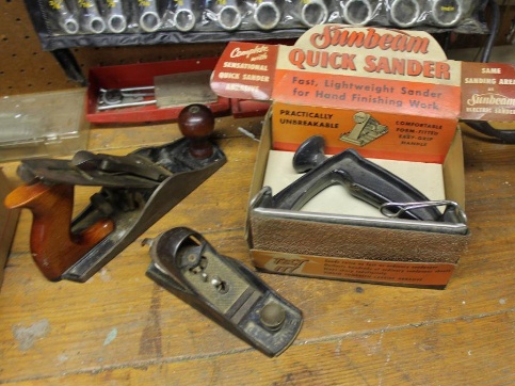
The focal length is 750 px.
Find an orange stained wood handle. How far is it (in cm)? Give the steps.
Position in the image: (55, 227)
Endpoints: (28, 185), (77, 260)
Apparent size = √((77 - 28)² + (260 - 185)²) = 90 px
Real size ≈ 7.3 cm
Distance from the camera = focal length · real size / apparent size = 750 · 7.3 / 90 = 60.8 cm
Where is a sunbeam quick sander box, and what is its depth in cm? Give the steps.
Position in the image: (373, 123)
Endpoints: (328, 276), (392, 31)
Apparent size = √((392 - 328)² + (276 - 31)²) = 253 px
Real size ≈ 22.0 cm
Distance from the camera = focal length · real size / apparent size = 750 · 22.0 / 253 = 65.2 cm
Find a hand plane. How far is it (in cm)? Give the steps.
Position in the image: (115, 198)
Endpoints: (30, 241), (211, 143)
Apparent size = √((211 - 30)² + (241 - 143)²) = 206 px
Real size ≈ 17.8 cm
Distance from the camera = focal length · real size / apparent size = 750 · 17.8 / 206 = 64.8 cm
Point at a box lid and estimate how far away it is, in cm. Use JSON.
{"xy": [369, 76], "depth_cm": 65.1}
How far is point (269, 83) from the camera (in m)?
0.647
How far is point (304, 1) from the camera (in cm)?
67.2
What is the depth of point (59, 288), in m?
0.635
